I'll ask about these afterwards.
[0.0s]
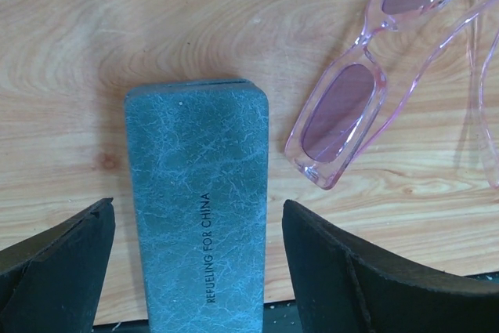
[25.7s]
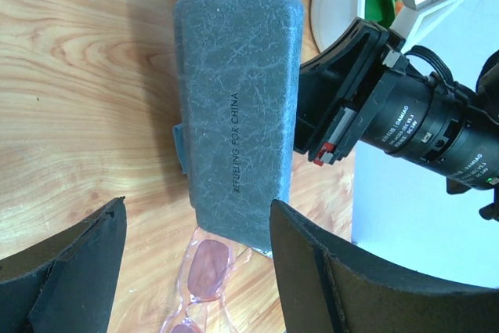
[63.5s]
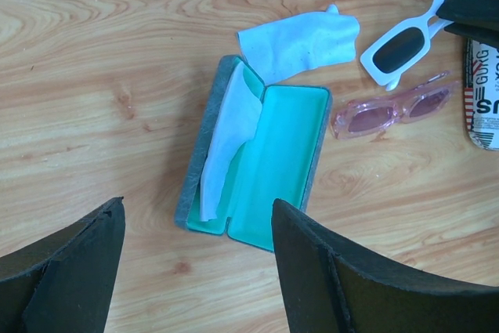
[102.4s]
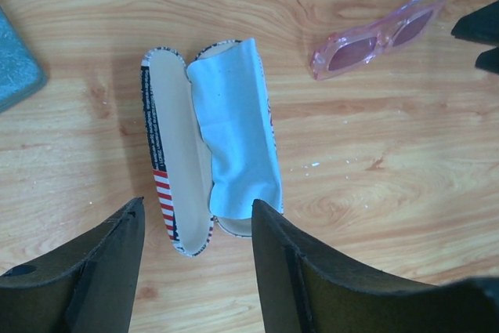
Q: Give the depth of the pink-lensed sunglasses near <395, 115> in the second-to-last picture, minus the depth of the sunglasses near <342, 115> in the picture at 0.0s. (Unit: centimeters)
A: 16.9
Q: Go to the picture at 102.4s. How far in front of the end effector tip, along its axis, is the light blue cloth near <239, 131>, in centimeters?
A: 11.5
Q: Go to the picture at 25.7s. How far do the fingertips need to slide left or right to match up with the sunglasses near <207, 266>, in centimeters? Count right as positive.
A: 0.8
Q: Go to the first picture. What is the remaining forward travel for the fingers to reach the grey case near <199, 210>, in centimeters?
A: 0.6
